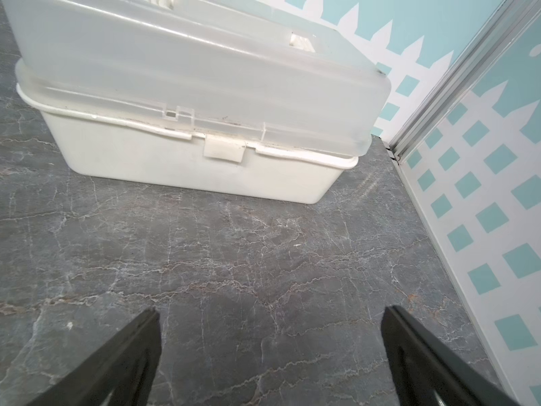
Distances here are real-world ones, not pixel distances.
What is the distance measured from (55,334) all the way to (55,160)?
140mm

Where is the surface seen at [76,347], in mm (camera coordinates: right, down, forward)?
(-112, 78, 133)

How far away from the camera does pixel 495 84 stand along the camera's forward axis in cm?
34.9

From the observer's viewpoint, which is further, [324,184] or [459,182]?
[459,182]

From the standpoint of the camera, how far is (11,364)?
0.398ft

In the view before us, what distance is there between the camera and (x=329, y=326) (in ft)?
0.63

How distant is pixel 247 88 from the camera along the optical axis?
167mm

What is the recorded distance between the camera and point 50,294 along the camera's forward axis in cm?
14.4

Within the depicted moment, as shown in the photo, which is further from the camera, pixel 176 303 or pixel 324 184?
pixel 324 184

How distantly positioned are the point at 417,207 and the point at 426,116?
8.46 inches

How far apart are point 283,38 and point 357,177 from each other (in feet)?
0.70

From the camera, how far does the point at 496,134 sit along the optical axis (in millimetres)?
336

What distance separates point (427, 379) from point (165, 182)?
218 mm

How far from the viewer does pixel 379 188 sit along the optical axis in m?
0.35

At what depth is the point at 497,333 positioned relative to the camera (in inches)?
11.58

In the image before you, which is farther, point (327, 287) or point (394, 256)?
point (394, 256)

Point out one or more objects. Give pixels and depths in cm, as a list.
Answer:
- closed white case (196, 165): 20.9 cm

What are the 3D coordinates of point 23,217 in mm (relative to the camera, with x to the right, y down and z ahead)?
(-179, 10, 164)
